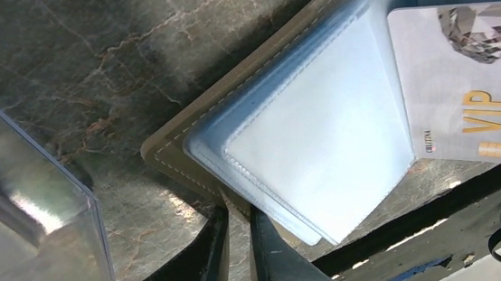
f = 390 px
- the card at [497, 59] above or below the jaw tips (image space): above
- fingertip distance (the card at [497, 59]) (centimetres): 9.6
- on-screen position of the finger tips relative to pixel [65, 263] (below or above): above
